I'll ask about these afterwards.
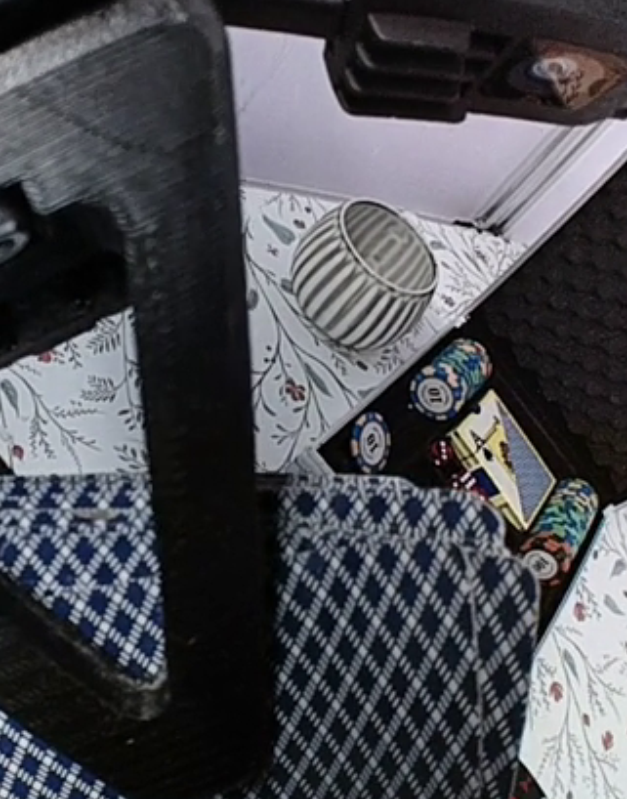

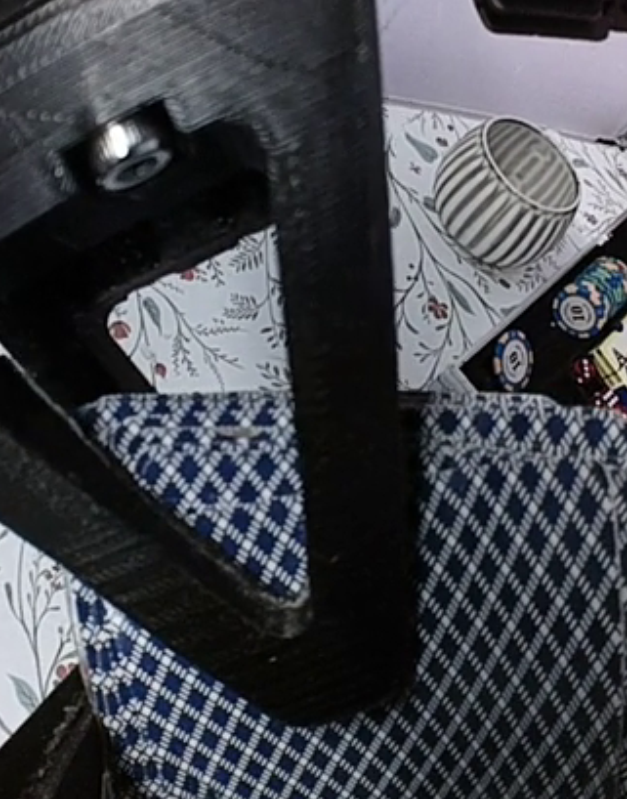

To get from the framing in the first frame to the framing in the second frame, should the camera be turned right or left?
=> Left
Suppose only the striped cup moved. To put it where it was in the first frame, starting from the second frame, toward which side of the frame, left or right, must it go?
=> Left
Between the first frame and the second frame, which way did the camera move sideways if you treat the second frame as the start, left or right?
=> Right
